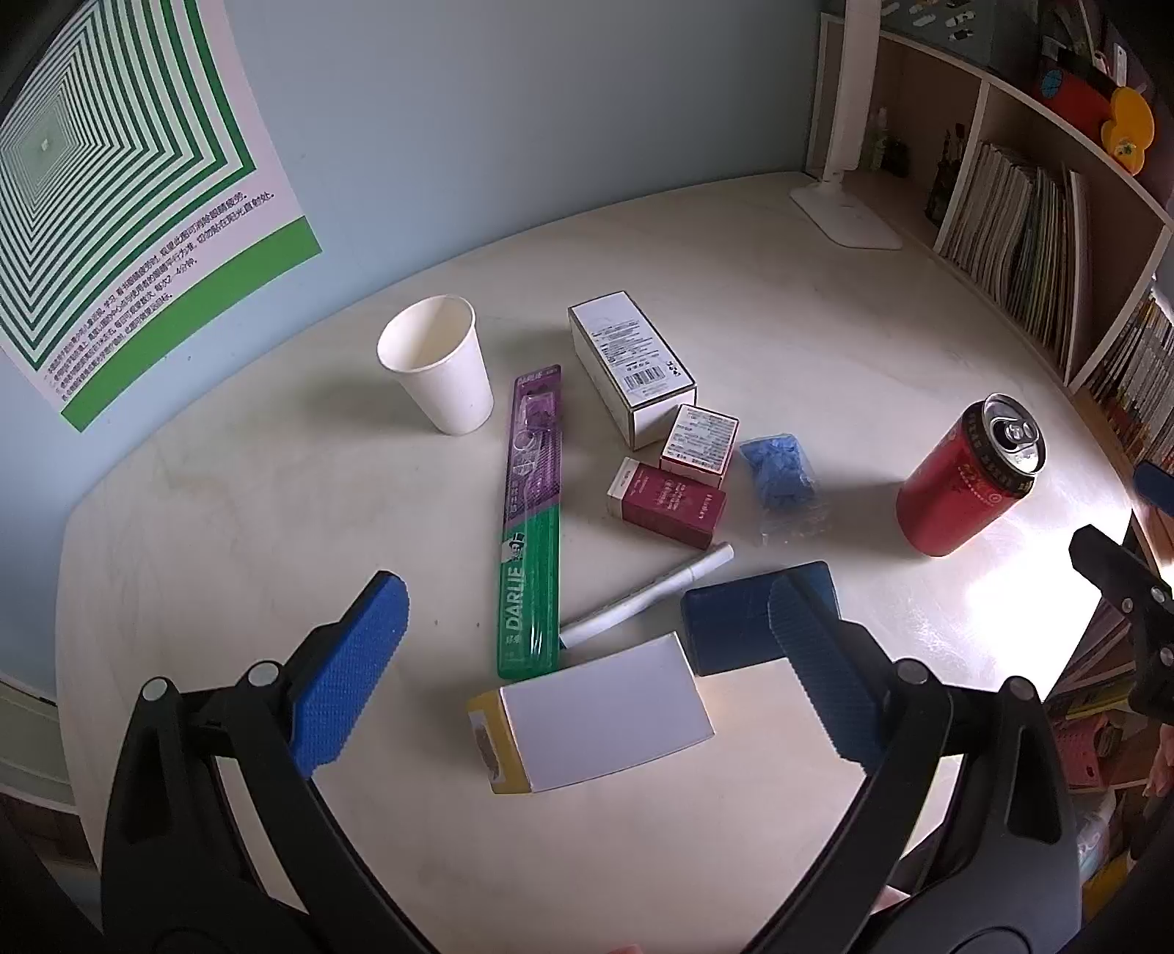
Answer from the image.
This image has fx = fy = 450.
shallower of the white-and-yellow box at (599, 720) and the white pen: white-and-yellow box
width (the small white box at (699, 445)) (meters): 0.037
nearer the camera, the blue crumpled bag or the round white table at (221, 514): blue crumpled bag
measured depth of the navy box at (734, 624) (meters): 0.215
